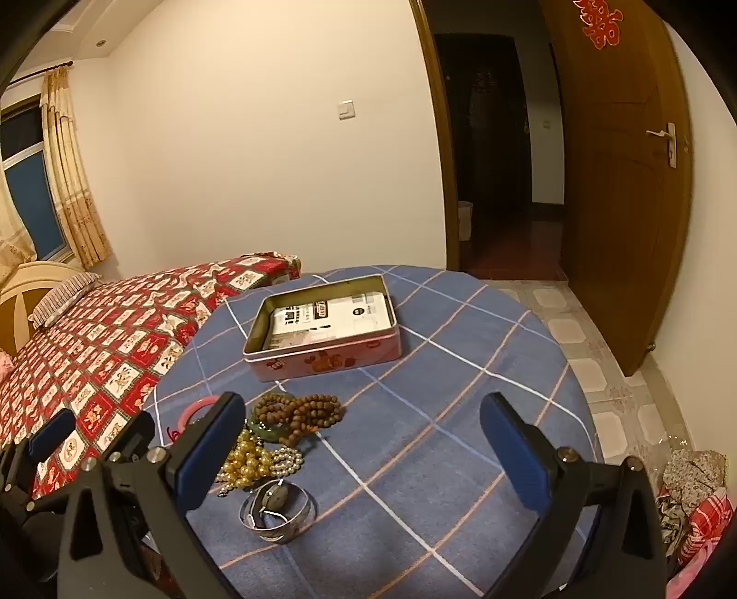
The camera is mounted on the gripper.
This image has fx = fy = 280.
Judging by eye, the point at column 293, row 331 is 0.43 meters from the camera.
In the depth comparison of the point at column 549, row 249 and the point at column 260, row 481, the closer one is the point at column 260, row 481.
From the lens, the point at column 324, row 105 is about 1.15 meters away.
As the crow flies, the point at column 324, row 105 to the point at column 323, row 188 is 0.47 meters.
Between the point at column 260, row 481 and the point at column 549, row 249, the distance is 2.38 meters.
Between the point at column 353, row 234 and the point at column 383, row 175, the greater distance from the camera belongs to the point at column 353, row 234.
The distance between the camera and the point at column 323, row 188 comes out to 1.43 meters.
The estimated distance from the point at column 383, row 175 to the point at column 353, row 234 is 0.38 meters.
